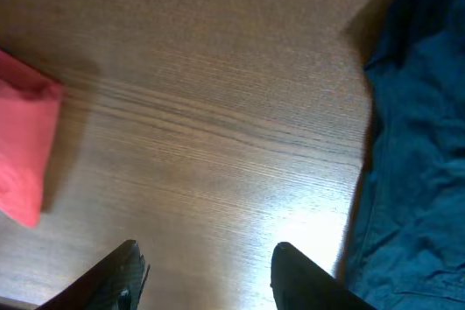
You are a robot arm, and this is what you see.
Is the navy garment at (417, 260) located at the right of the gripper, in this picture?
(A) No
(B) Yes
(B) Yes

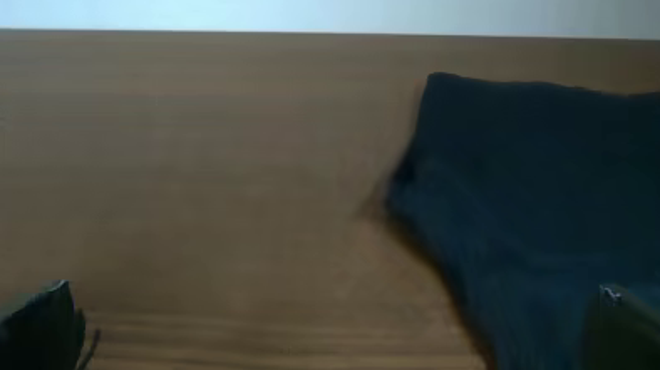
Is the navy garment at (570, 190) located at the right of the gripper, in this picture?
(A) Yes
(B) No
(A) Yes

